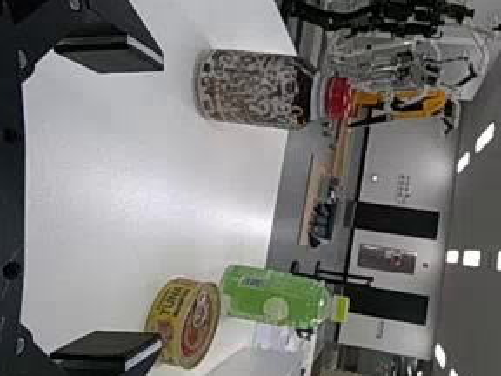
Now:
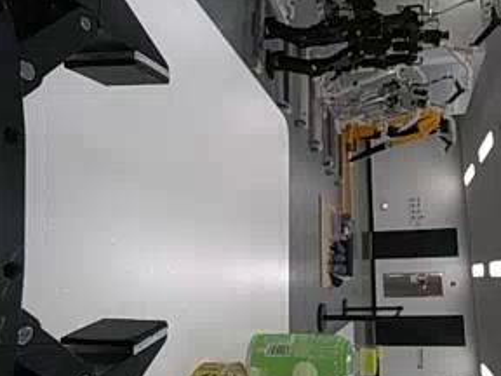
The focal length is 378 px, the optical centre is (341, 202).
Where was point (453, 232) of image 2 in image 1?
[435, 215]
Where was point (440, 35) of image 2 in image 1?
[465, 12]
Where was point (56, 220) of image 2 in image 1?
[45, 86]
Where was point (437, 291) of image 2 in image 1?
[409, 269]
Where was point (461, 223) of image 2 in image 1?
[445, 208]
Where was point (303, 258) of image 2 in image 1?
[286, 216]
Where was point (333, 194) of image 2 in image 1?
[326, 156]
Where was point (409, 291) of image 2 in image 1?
[382, 265]
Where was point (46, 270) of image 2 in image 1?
[28, 136]
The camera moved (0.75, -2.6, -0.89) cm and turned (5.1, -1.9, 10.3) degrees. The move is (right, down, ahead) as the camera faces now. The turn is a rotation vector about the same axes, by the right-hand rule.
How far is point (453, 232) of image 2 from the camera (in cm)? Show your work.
Match in image 1: (435, 215)
Lens distortion: small
With the camera's turn undone = (435, 215) rotated by (-5.1, 1.9, -10.3) degrees = (453, 231)
Disparity in y = 231 - 232 = -1 px, too small to triangulate
Depth by eye ≈ 849.3 cm
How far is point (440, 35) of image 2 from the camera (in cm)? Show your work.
Match in image 1: (465, 12)
Lens distortion: small
With the camera's turn undone = (465, 12) rotated by (-5.1, 1.9, -10.3) degrees = (441, 31)
Disparity in y = 31 - 35 = -4 px, too small to triangulate
Depth by eye ≈ 260.4 cm
